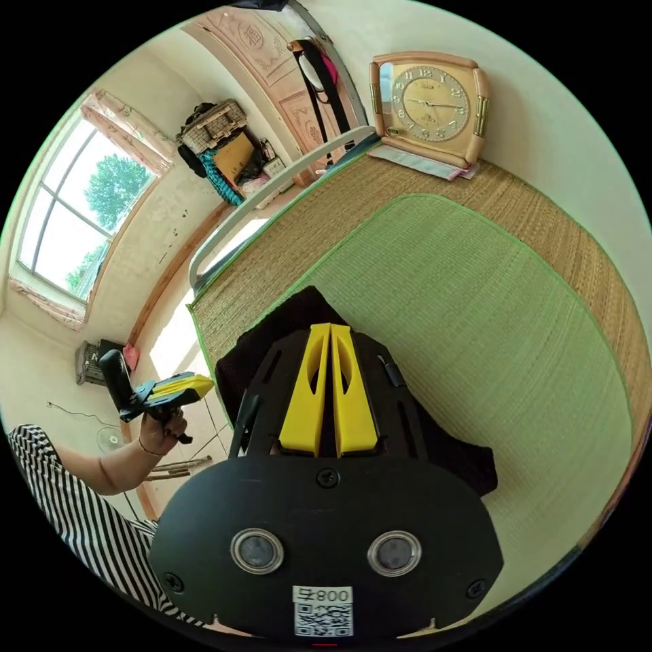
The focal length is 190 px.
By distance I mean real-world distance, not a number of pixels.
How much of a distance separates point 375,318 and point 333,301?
3.49 inches

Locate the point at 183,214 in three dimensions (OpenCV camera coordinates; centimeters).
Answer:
(-177.9, -144.1, 165.4)

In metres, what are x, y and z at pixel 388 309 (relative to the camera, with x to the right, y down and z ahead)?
(0.103, -0.039, 0.309)

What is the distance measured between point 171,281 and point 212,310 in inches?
101.55

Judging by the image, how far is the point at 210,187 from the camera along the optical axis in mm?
1619

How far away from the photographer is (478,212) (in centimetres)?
28.5

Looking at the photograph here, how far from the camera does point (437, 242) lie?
30.7 cm

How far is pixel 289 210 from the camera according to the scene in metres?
0.491

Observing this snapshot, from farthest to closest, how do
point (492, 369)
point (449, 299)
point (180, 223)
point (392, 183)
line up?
point (180, 223)
point (392, 183)
point (449, 299)
point (492, 369)

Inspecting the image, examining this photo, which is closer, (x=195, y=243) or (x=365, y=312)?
(x=365, y=312)

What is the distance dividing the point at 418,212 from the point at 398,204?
0.056m

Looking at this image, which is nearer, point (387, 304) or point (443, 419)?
point (443, 419)

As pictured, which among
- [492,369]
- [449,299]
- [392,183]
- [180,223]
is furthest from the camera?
[180,223]

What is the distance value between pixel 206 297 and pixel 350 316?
440 mm

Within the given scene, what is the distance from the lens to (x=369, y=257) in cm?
35.2

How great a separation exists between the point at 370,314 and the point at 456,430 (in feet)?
0.758

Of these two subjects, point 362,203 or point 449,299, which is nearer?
point 449,299

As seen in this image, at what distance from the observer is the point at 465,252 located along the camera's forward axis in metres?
0.280

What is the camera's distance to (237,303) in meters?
0.443

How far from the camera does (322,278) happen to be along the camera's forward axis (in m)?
0.377

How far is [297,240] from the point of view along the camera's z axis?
44.2 cm

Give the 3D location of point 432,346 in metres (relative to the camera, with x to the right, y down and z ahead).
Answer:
(0.161, 0.021, 0.266)

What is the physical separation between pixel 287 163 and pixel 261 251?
1.507m
